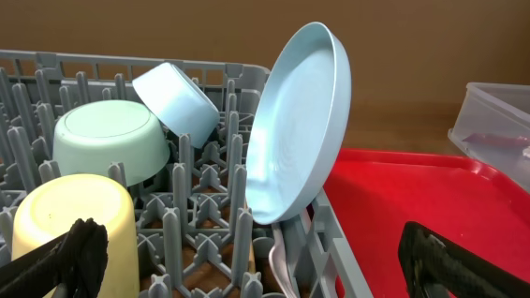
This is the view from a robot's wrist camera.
- If the hand keeps moving straight where it points, how far until the fingertips are level with the white fork @ [283, 256]?
- Approx. 12.1 centimeters
- Determine the axial distance between the fingertips and the plate @ [300, 121].
- Approx. 20.4 centimeters
- how far is the white fork @ [283, 256] off the gripper centerline, left or right?
- 2.7 centimeters right
